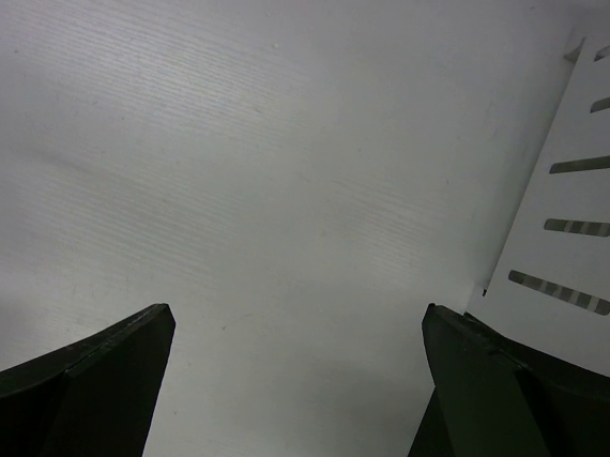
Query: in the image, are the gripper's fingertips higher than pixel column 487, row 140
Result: no
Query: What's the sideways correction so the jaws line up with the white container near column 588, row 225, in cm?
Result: 13.2 centimeters to the right
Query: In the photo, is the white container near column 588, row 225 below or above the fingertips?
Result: above
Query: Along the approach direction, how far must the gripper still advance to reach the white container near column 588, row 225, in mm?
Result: about 53 millimeters
